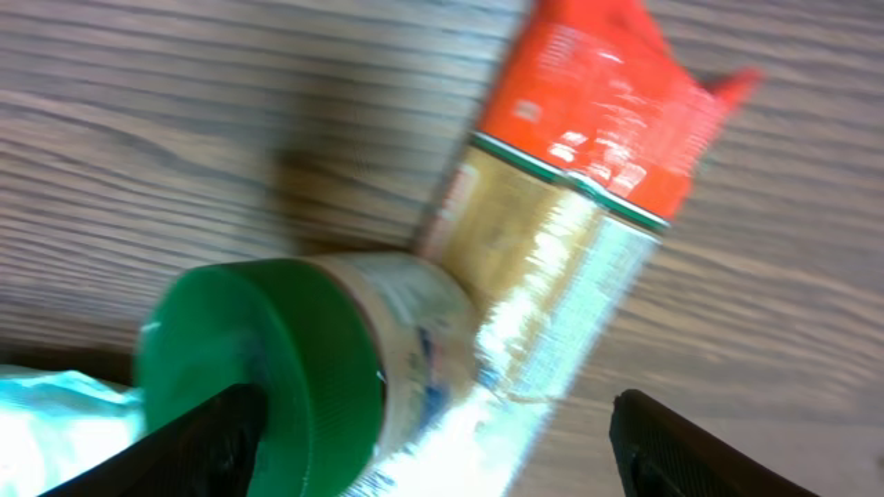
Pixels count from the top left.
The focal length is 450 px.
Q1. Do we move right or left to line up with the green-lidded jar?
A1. Left.

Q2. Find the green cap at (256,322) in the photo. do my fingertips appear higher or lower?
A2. Lower.

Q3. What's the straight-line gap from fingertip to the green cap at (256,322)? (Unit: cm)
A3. 4.2 cm.

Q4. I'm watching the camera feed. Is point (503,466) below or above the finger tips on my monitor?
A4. Below.

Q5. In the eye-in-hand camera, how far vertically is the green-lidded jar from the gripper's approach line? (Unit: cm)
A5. Up by 1.2 cm.

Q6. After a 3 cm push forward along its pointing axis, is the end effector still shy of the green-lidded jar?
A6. No.

